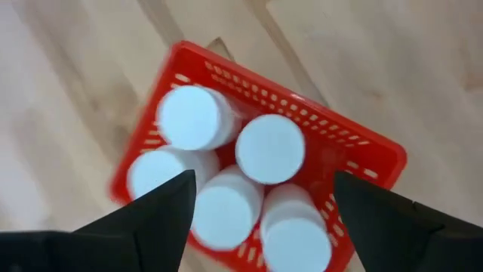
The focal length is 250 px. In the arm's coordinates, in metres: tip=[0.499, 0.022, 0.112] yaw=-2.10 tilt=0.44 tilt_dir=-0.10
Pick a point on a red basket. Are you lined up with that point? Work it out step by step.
Red basket: at (346, 147)
Going straight down, the gripper lands at: (270, 176)
Offset right in the image ≈ 0.050 m
Offset up in the image ≈ 0.015 m
Image right, in the arm's axes = (cos(yaw), sin(yaw)) = (cos(-2.10), sin(-2.10)) = (-0.505, -0.863)
Image up, in the arm's axes = (-sin(yaw), cos(yaw)) = (0.863, -0.505)
Move = offset right × image right + offset up × image up = 0.050 × (-0.505, -0.863) + 0.015 × (0.863, -0.505) = (-0.012, -0.051) m
Target = tip + move = (0.499, 0.022) + (-0.012, -0.051) = (0.487, -0.029) m
Length of the move = √((-0.012)² + (-0.051)²) = 0.052 m
Lined up (within 0.02 m)? 0.052 ≥ 0.02, so no
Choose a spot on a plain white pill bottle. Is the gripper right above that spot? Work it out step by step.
Plain white pill bottle: at (230, 196)
Going straight down, the gripper lands at: (270, 176)
Offset right in the image ≈ -0.021 m
Offset up in the image ≈ -0.011 m
Image right, in the arm's axes = (cos(yaw), sin(yaw)) = (cos(-2.10), sin(-2.10)) = (-0.505, -0.863)
Image up, in the arm's axes = (-sin(yaw), cos(yaw)) = (0.863, -0.505)
Move = offset right × image right + offset up × image up = -0.021 × (-0.505, -0.863) + (-0.011) × (0.863, -0.505) = (0.001, 0.024) m
Target = tip + move = (0.499, 0.022) + (0.001, 0.024) = (0.500, 0.046) m
Length of the move = √(0.001² + 0.024²) = 0.024 m
Lined up (within 0.02 m)? 0.024 ≥ 0.02, so no
